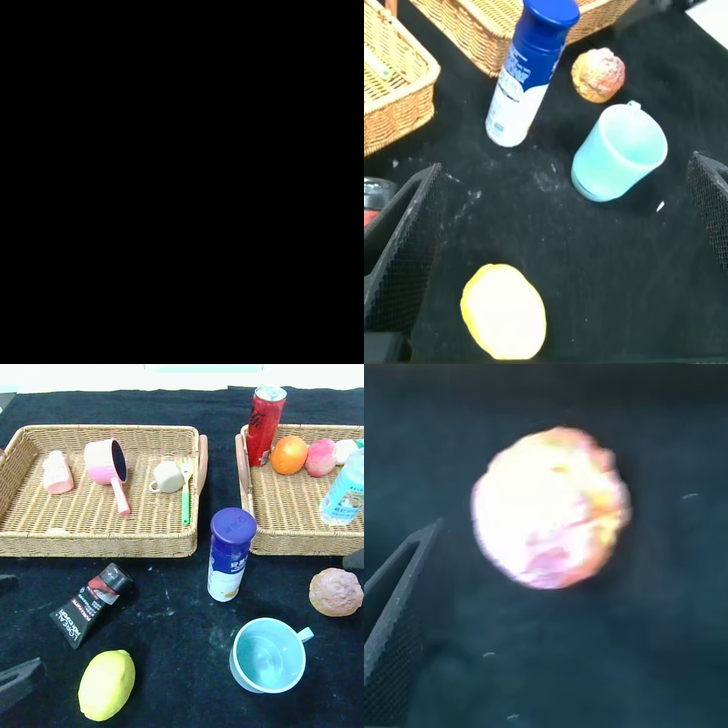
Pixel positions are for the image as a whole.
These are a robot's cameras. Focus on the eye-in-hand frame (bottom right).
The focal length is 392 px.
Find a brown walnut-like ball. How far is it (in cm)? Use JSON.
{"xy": [551, 506], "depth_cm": 16.8}
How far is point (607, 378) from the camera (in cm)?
20.2
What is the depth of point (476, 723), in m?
0.268
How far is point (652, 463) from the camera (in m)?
0.211
